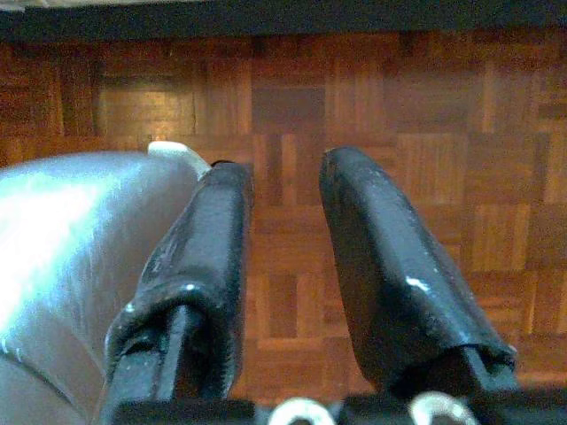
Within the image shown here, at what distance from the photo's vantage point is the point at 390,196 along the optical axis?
0.067 meters

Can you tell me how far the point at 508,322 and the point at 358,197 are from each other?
86.3cm

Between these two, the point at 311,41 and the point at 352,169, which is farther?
the point at 311,41

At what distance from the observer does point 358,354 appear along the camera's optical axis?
0.071 meters

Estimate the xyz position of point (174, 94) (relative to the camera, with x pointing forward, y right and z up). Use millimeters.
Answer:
(646, -193, 212)

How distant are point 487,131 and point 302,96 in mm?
367

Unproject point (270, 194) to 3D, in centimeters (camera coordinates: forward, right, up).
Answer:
(68.2, -1.8, 3.0)

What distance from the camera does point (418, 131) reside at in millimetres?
673

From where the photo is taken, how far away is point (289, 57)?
2.096ft

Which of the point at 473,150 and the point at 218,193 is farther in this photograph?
the point at 473,150

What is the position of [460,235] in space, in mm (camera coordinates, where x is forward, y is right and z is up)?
(711, 367, -53)

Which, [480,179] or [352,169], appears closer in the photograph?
[352,169]

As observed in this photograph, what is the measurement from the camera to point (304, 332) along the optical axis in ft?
2.400

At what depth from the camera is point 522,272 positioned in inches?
28.76

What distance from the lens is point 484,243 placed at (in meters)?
0.716

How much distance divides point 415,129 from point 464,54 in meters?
0.161

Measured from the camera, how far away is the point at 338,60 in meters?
0.643

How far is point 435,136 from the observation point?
0.676 metres

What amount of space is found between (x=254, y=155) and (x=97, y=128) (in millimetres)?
294

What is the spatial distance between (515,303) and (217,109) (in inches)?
28.85

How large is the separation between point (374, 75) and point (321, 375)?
2.021 ft
